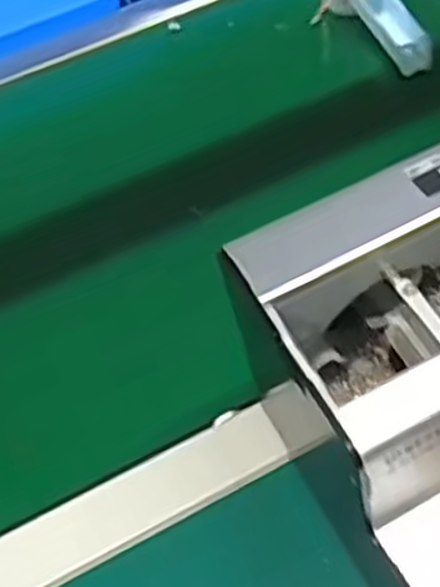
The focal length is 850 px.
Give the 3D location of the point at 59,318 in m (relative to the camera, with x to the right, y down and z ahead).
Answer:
(-0.209, 0.035, 1.188)

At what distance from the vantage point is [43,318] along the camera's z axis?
1199 millimetres

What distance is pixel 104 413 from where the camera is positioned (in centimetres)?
123.1

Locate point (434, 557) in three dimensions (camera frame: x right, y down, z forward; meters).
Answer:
(0.088, 0.109, 0.340)

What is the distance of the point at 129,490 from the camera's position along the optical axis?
1.651ft

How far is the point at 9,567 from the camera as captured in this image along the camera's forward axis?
1.611 ft

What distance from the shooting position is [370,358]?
43.7cm

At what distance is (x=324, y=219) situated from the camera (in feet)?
1.24

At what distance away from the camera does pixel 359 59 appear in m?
0.77

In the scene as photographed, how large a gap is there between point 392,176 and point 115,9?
0.49 meters

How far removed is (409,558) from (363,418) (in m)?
0.07

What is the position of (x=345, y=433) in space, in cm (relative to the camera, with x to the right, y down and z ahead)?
(4.7, 5.2, 31.0)

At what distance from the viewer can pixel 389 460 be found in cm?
31.7

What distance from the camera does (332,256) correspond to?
1.215 feet
